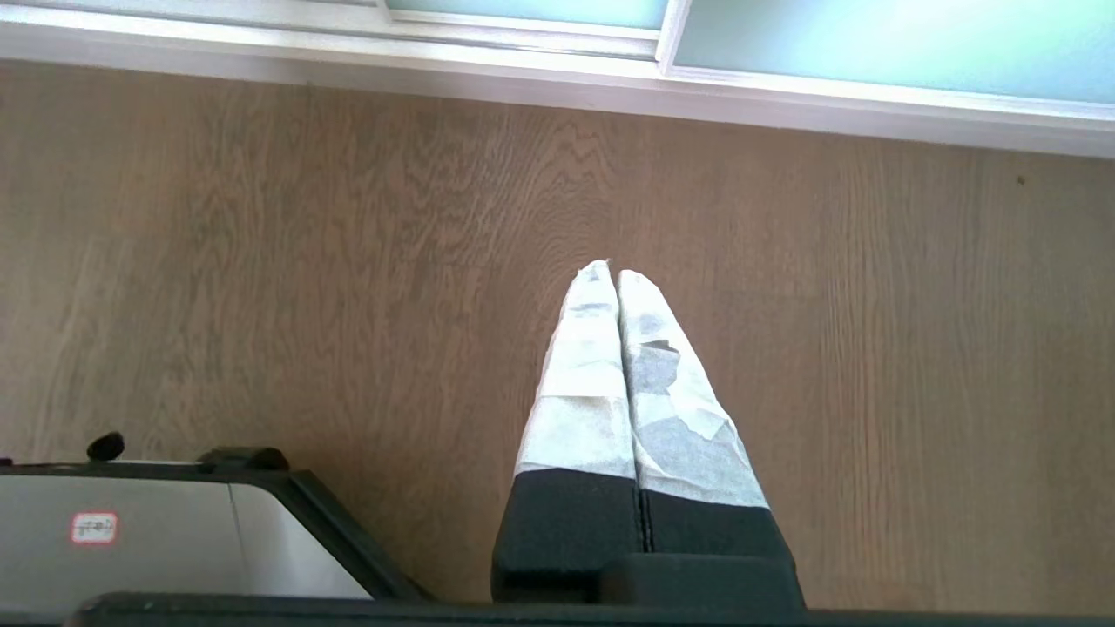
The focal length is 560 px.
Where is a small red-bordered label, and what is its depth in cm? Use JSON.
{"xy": [94, 525], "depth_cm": 39.0}
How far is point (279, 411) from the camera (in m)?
0.651
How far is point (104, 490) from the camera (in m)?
0.392
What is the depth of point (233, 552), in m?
0.398
